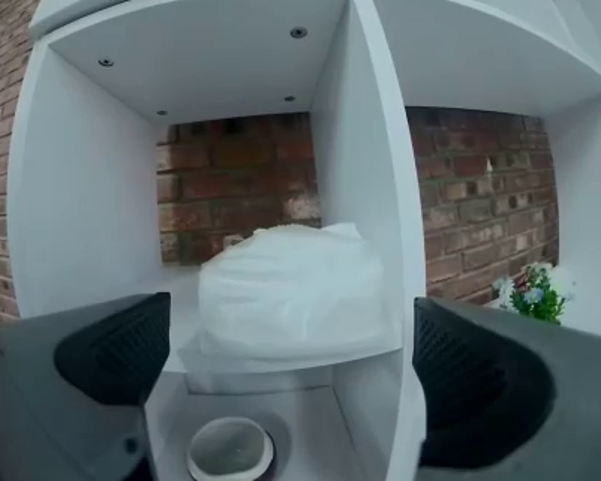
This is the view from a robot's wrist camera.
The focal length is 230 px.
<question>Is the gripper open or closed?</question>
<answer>It's open</answer>
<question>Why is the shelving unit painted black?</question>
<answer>The shelving unit isn't black; it's white.</answer>
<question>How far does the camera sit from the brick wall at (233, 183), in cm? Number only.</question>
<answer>40.3</answer>
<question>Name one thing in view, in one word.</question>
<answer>Shelf</answer>
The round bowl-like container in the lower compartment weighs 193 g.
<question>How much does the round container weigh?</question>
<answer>193 g</answer>
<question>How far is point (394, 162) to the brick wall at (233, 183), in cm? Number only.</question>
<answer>34.5</answer>
